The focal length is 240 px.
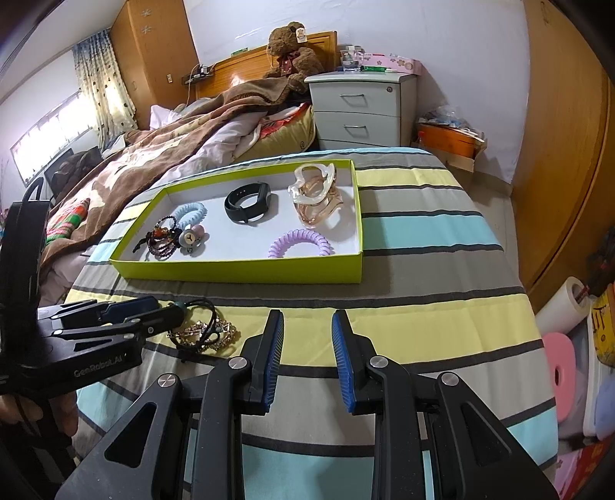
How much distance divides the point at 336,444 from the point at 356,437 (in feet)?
0.041

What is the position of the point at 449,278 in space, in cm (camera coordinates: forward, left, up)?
(16.6, -11.7, -1.6)

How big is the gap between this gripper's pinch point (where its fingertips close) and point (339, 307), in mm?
47

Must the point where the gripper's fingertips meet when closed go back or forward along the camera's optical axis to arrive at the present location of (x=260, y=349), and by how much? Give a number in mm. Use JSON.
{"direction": "back", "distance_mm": 42}

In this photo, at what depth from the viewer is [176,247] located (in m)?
0.244

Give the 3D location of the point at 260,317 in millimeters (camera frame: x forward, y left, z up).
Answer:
(174, 35, -44)

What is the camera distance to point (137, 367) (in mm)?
151

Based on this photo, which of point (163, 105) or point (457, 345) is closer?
point (457, 345)

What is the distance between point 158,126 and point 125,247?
1.834m

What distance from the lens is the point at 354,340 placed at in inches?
3.65

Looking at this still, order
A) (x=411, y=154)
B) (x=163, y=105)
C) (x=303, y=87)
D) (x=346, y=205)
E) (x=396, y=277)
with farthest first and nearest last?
(x=163, y=105) > (x=303, y=87) > (x=411, y=154) > (x=346, y=205) > (x=396, y=277)

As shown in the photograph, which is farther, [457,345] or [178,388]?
[457,345]

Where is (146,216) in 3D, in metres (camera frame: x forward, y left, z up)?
(0.271, 0.221, 0.059)

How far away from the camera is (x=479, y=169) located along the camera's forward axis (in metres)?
0.998

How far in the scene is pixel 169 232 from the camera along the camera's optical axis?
0.255 meters

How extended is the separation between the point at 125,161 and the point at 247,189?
1.379m

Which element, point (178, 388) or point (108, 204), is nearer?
point (178, 388)

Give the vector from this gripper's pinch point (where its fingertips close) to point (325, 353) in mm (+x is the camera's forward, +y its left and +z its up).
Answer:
(18, -12, -26)

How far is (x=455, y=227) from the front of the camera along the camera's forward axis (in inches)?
7.93

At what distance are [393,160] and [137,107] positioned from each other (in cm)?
268.3

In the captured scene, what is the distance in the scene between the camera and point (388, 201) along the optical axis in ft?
0.798

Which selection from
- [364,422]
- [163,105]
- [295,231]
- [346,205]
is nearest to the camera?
[364,422]

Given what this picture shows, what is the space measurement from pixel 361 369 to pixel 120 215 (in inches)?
19.57

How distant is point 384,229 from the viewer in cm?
21.5

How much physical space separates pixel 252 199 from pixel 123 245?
0.587 ft

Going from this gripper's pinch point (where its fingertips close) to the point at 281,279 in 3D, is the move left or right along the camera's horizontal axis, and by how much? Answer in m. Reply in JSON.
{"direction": "left", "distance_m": 0.020}

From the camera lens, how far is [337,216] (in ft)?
0.775
